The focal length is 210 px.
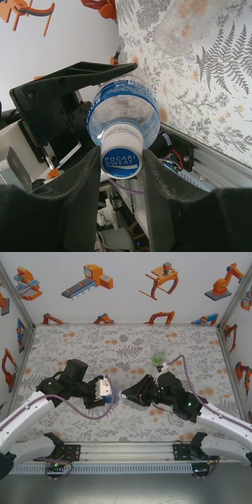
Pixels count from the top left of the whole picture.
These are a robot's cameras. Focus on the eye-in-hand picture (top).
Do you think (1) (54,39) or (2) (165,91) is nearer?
(2) (165,91)

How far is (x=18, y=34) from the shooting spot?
607mm

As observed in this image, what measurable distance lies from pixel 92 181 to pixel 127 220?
1741mm

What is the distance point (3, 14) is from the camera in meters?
0.58

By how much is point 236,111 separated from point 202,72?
93 mm

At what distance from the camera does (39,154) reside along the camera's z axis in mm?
214

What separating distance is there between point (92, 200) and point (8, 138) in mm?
123

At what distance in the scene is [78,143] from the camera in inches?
10.03

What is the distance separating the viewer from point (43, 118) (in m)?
0.21

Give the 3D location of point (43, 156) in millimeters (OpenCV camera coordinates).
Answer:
(-87, 32, 216)

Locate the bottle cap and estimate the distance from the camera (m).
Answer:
[121, 152], 0.133 m

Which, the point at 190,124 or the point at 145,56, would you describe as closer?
the point at 190,124

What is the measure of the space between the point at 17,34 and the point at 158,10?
42.8 cm

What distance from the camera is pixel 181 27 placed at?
0.39 meters

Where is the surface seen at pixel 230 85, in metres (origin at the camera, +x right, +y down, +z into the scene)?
(0.161, -0.062, 0.318)

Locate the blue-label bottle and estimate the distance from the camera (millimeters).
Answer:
(123, 107), 162 millimeters

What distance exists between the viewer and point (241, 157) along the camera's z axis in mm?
330

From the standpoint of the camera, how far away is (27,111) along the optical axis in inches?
7.55

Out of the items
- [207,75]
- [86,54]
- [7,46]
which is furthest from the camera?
[86,54]
